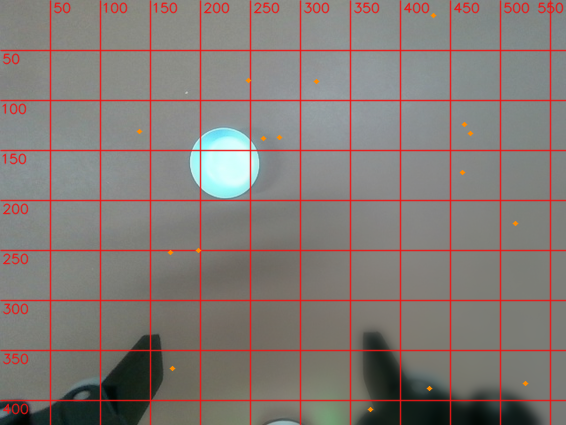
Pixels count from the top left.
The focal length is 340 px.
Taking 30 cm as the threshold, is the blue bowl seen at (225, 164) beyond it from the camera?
yep

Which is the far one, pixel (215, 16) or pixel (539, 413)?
pixel (539, 413)

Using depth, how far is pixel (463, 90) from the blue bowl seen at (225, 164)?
43.0 cm

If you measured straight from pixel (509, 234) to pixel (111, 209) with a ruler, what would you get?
73.6 cm

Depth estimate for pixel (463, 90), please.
57.8 cm

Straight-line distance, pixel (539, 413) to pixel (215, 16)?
96.1 cm

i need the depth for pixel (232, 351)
67.8 cm

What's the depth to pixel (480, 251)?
62.4 cm

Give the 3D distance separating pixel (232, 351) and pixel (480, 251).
51.1 cm

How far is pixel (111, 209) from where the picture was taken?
64.1 cm

